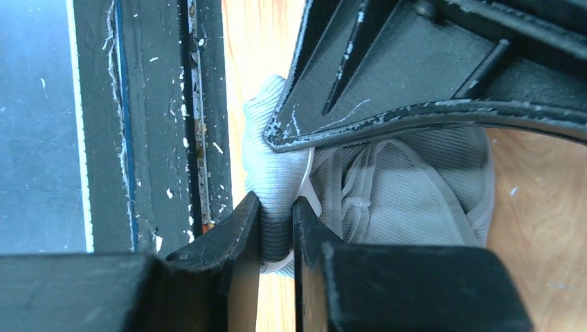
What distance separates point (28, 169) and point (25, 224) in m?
0.061

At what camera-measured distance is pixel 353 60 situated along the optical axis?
3.93 inches

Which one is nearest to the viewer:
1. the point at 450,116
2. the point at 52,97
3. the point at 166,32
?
the point at 450,116

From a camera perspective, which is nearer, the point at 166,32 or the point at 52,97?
the point at 166,32

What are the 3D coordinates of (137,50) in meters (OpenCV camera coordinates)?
(-0.122, -0.091, 0.235)

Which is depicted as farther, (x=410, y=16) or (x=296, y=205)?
(x=296, y=205)

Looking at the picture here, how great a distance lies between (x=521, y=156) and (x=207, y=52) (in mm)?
215

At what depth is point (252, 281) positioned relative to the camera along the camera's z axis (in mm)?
109

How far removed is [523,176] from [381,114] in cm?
9.3

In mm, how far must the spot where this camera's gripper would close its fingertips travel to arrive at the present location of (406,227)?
69

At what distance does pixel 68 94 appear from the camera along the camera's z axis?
0.889 feet

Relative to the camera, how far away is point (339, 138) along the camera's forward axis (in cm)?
11.0

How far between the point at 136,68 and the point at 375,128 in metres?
0.216

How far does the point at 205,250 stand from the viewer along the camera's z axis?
78mm

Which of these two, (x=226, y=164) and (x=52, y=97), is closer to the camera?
(x=226, y=164)

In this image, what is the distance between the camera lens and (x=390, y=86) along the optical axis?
9.3 cm

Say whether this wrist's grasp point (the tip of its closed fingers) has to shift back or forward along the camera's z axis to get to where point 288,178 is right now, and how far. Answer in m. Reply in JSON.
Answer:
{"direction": "back", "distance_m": 0.021}

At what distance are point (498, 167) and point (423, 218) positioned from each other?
0.042 m

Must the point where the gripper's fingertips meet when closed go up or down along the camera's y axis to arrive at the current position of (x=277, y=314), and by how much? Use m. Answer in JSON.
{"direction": "down", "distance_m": 0.082}

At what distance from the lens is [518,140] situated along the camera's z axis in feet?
0.448

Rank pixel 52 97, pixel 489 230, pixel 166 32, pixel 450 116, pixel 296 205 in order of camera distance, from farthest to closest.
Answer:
pixel 52 97, pixel 166 32, pixel 489 230, pixel 296 205, pixel 450 116

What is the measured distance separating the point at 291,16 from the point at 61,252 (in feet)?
1.013

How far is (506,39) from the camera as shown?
0.068 m

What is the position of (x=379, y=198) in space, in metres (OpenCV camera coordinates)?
(0.048, 0.018, 0.161)

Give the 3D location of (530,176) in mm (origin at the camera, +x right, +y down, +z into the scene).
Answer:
(111, 5, 136)

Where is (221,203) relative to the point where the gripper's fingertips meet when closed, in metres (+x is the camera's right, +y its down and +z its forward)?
(-0.049, 0.013, 0.086)

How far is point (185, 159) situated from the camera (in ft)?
0.730
